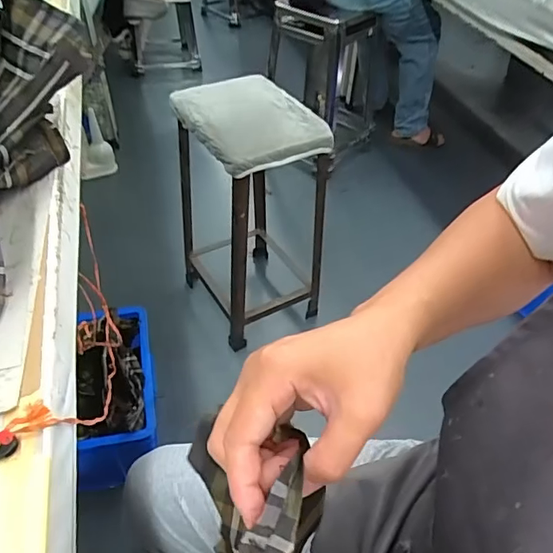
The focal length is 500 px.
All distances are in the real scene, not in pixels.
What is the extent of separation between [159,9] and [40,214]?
215.4 cm

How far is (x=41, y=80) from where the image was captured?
1.751ft

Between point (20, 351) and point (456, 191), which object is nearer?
point (20, 351)

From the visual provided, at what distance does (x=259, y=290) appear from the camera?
1.513 metres

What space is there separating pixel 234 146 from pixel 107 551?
83.0 cm

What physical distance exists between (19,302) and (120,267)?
0.988 m

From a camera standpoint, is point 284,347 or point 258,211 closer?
point 284,347

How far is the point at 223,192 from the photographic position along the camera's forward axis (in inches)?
53.86

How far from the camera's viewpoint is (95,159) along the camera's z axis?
1.831 m

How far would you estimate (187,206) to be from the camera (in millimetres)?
1344

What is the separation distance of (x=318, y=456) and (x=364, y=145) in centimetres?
176.4

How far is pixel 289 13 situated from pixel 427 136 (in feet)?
2.361

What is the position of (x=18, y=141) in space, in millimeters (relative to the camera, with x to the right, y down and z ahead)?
(-260, -132, 519)

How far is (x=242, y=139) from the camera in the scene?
1040 mm

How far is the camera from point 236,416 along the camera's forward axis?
9.06 inches

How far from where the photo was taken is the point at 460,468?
0.273 metres

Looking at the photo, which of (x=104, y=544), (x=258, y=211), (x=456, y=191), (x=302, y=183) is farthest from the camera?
(x=456, y=191)

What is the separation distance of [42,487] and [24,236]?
270mm

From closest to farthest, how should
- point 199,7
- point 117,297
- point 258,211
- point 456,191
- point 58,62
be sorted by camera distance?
point 58,62 < point 117,297 < point 258,211 < point 456,191 < point 199,7

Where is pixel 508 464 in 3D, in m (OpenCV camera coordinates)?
(0.115, 0.094, 0.239)

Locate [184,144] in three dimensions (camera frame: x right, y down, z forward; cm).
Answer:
(-21.4, -29.5, 120.0)

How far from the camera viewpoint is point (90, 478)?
0.992m

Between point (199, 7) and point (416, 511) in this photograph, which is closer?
point (416, 511)
